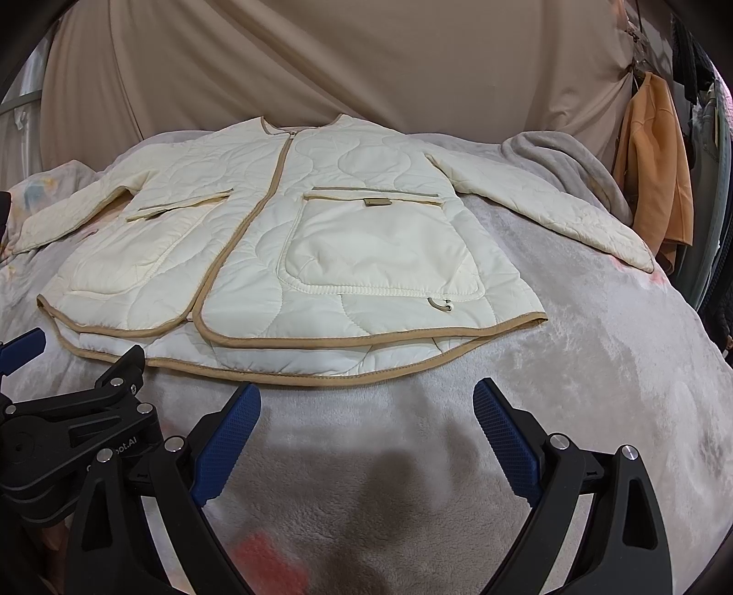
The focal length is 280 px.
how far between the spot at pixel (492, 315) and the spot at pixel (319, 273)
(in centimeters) The distance is about 11.3 cm.
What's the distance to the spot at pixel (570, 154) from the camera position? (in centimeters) The depth is 44.7 cm.
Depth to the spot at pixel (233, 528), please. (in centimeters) Looks like 8.6 cm.
